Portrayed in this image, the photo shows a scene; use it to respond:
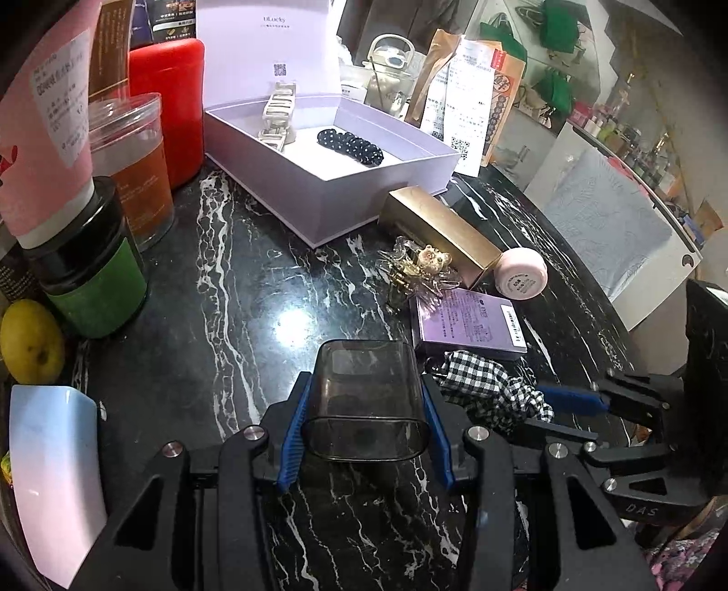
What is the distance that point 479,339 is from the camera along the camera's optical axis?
17.6 cm

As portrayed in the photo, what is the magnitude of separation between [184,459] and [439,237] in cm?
20.4

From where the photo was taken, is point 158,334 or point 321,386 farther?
point 158,334

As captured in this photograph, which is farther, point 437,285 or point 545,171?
point 545,171

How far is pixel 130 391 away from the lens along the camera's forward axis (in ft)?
0.368

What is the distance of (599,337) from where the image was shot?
0.825ft

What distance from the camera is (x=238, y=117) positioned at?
10.22 inches

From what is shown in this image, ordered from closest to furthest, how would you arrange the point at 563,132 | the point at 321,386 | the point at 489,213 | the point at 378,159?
the point at 321,386, the point at 378,159, the point at 489,213, the point at 563,132

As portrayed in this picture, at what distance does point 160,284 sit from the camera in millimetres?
157

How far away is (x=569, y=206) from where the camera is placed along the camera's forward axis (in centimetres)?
71.8

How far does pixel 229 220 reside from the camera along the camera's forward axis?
207 mm

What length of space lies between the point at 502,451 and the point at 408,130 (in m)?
0.375

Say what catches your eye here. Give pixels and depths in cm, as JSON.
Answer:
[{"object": "smoky translucent case", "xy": [367, 405], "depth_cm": 9.1}]

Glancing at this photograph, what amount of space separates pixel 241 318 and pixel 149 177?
0.407ft

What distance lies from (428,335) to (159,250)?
20.7cm

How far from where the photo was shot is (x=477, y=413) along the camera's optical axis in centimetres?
15.1

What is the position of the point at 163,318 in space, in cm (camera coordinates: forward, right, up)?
(14.4, -12.6, -0.6)

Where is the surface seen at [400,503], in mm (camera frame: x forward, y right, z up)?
(119, 20, -103)
